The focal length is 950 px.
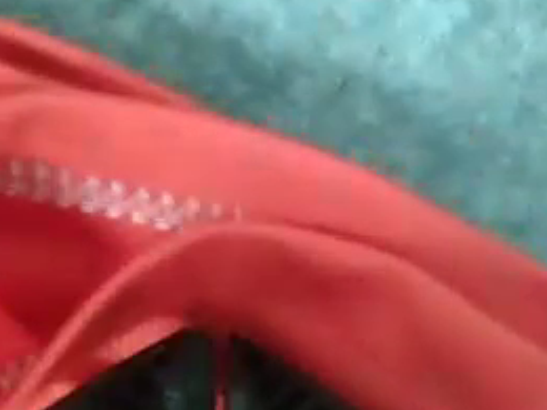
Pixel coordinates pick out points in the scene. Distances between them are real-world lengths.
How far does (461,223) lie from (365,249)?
0.49 inches

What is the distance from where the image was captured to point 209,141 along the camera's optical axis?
4.56 inches

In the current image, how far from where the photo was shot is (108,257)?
0.405ft

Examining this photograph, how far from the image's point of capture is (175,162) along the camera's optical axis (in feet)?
0.384

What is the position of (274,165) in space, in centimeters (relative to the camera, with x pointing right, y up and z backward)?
(0.0, 0.5, -11.6)

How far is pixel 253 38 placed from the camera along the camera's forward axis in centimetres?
12.0

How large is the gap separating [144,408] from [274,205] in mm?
29

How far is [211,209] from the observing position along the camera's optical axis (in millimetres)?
120

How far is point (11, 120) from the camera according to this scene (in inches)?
4.51

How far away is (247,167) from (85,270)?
26mm

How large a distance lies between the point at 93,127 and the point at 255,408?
40 millimetres

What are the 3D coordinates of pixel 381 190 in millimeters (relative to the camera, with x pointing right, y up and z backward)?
(13, 2, -117)

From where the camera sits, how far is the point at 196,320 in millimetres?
131

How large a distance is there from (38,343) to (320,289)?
0.038 meters

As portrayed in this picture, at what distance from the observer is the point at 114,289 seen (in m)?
0.123

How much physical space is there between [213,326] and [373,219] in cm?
2.9

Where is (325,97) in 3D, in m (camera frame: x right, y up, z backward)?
(0.007, 0.014, -0.123)

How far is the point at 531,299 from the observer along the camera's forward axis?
0.123 m
